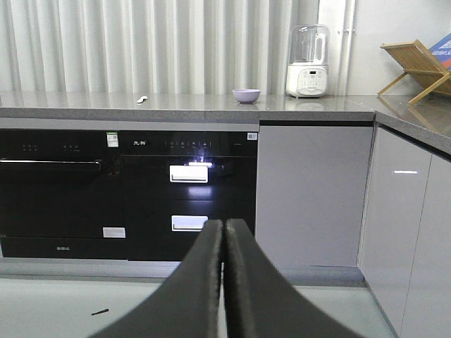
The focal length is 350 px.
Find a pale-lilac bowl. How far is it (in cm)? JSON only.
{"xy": [246, 94], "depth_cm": 157.8}
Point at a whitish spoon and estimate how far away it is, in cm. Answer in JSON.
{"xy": [142, 99], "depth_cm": 168.4}
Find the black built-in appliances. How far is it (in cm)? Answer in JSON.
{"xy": [127, 190], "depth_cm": 155.6}
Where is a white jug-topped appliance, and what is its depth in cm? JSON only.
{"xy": [309, 62], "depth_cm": 182.7}
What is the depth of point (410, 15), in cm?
187.1
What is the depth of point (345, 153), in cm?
146.7
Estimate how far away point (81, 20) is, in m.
1.979
